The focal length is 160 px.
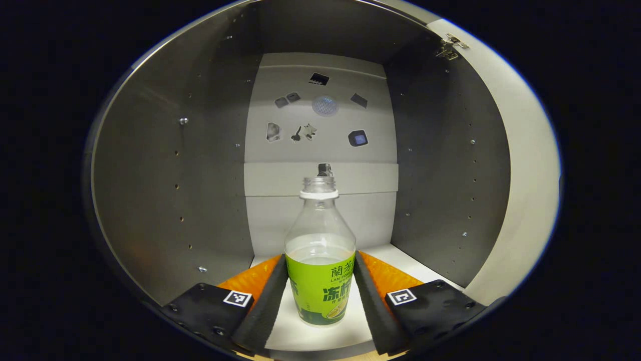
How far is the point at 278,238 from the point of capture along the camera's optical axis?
1.063ft

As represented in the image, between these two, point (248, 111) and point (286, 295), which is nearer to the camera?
point (286, 295)

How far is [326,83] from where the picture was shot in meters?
0.328

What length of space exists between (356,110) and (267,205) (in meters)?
0.315

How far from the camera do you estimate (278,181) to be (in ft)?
1.008

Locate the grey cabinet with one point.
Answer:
(165, 200)

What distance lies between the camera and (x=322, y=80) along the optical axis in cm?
32.6

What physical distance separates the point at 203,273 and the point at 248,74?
0.406 meters

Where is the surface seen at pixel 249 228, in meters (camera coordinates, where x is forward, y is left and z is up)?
(0.314, 0.155, -0.116)

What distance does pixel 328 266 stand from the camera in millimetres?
100

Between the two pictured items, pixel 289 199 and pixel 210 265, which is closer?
pixel 210 265

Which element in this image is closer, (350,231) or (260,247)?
(350,231)

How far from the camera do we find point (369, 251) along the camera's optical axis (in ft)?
1.139

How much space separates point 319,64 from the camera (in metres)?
0.322

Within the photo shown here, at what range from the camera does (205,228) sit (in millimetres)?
147

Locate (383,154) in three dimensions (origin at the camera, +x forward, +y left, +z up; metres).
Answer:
(0.348, -0.150, 0.074)

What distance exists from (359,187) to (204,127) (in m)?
0.305

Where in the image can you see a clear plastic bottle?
(320, 260)

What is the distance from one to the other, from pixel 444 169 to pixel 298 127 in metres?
0.301
